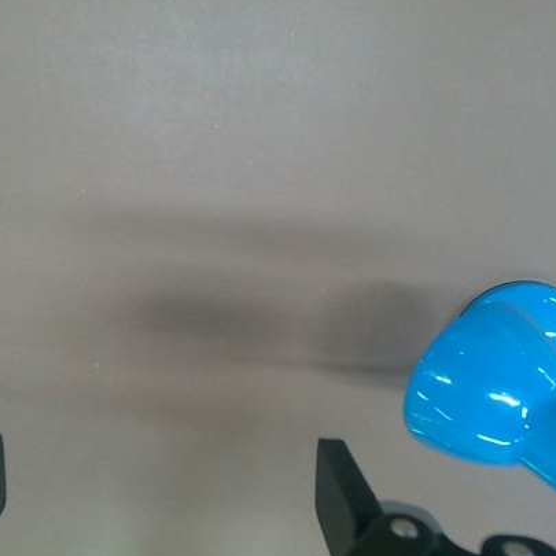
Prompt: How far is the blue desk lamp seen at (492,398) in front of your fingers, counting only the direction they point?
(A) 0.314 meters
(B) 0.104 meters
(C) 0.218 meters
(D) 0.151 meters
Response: D

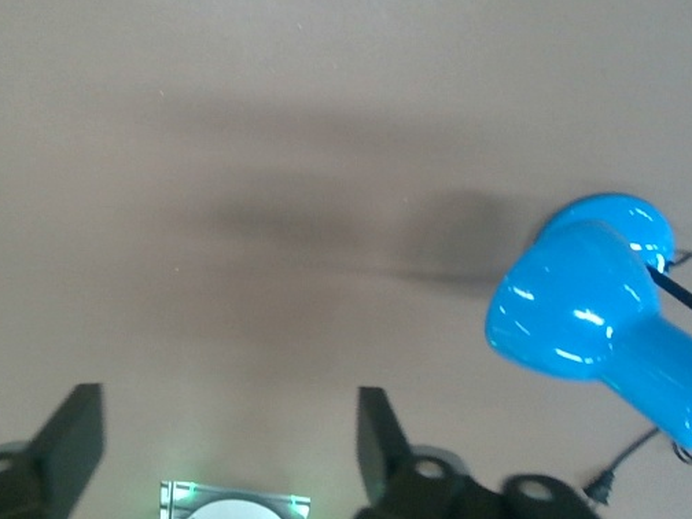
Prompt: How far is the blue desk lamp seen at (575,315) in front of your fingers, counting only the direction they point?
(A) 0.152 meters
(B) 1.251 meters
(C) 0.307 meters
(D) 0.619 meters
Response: A

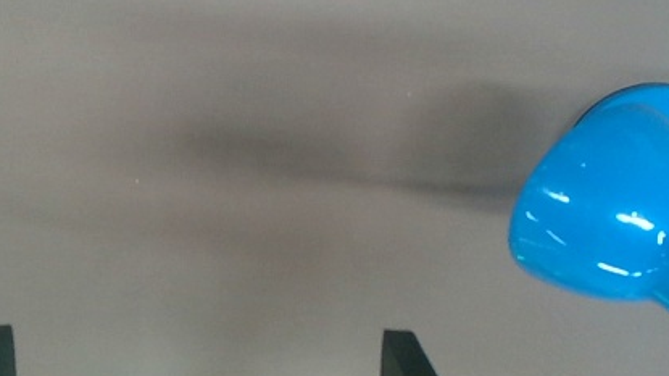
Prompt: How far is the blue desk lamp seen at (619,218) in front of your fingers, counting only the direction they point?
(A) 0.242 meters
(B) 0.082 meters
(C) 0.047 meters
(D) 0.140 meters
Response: D

